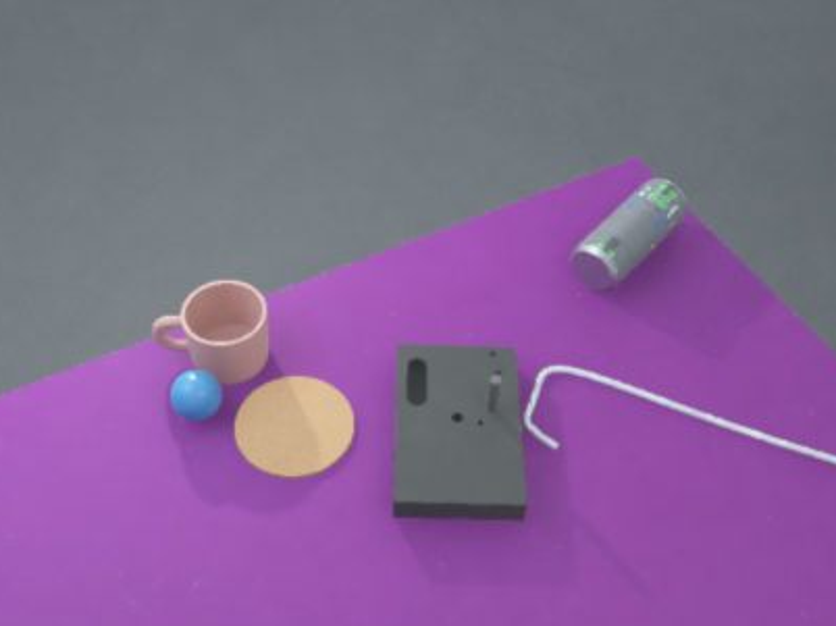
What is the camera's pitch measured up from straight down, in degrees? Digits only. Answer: 40
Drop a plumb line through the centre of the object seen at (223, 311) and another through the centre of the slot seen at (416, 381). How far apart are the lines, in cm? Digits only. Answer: 17.4
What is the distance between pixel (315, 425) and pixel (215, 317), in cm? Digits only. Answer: 14.4
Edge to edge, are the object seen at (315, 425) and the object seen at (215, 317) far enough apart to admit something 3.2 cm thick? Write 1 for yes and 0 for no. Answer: 0
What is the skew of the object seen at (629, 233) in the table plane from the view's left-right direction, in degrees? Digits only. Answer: 49
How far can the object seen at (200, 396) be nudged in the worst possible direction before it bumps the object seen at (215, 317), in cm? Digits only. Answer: 0.8
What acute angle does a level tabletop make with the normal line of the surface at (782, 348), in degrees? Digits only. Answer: 90
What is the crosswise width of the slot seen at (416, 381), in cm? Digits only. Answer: 1.7
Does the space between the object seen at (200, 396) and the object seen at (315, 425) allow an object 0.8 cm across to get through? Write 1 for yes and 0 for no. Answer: 1
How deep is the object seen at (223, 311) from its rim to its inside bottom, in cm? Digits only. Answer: 5.5
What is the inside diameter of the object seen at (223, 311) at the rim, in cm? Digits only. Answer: 6.7
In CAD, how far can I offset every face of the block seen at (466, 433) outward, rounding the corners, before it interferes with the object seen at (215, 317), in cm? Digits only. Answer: 11.5
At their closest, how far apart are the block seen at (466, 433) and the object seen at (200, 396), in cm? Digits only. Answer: 14.8
